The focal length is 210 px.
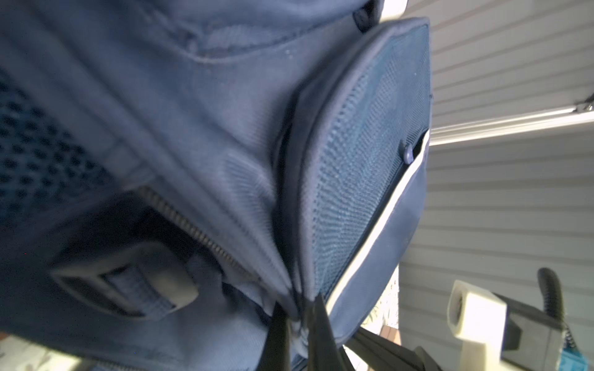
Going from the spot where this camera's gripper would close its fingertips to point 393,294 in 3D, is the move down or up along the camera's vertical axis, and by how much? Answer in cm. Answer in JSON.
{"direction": "down", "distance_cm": 21.5}

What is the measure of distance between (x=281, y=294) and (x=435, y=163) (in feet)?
2.52

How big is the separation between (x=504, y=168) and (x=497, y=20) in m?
0.37

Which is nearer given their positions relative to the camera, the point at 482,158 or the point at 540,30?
the point at 540,30

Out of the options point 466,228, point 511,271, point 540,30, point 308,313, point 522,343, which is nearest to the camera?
point 308,313

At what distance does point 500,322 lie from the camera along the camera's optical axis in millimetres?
124

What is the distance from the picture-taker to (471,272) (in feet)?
1.81

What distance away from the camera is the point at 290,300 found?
8.1cm

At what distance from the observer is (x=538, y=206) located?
514 mm

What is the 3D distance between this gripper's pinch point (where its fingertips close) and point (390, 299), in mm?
539

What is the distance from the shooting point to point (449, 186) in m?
0.64

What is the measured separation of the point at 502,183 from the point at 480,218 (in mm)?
104

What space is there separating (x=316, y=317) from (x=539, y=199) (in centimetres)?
74.5

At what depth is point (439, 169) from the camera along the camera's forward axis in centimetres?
67.2

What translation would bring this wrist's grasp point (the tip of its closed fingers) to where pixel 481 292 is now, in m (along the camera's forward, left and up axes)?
(0.043, -0.123, -0.016)

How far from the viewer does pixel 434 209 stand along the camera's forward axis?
0.65 meters

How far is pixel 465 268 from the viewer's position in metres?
0.56

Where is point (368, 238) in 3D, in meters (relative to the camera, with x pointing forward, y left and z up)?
(0.138, -0.048, -0.033)

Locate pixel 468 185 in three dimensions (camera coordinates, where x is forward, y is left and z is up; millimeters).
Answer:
(613, -508, -2)

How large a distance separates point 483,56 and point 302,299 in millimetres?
611

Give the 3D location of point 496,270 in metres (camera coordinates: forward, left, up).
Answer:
(0.525, -0.505, -0.201)

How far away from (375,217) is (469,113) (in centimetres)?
66.6

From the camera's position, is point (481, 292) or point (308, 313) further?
point (481, 292)

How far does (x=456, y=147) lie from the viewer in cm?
66.2

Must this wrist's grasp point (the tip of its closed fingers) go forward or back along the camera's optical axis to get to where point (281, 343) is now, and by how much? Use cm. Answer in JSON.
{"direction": "back", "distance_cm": 2.8}

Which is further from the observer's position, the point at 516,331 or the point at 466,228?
the point at 466,228

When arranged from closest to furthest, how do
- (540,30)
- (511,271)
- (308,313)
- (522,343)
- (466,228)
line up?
(308,313)
(522,343)
(540,30)
(511,271)
(466,228)
